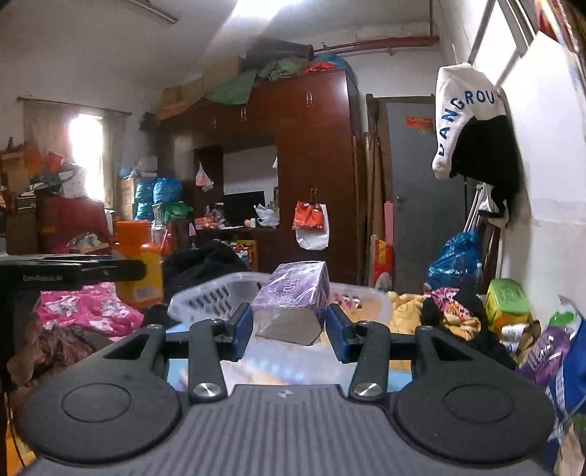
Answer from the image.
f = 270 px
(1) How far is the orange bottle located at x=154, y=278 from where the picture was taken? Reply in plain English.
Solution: I'd say 0.23 m.
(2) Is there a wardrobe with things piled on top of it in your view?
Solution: Yes, there is.
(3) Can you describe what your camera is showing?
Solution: A cluttered room with a tall brown wardrobe, a white plastic tub, bags and piles of cloth, seen past black gripper fingers in the foreground.
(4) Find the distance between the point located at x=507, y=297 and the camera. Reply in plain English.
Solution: I'd say 0.87 m.
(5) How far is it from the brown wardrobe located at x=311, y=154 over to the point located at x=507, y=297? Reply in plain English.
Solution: approx 2.10 m
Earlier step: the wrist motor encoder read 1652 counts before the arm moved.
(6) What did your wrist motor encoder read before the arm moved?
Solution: 1652 counts
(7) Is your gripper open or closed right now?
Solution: It is partly open, with a gap between its two fingers.
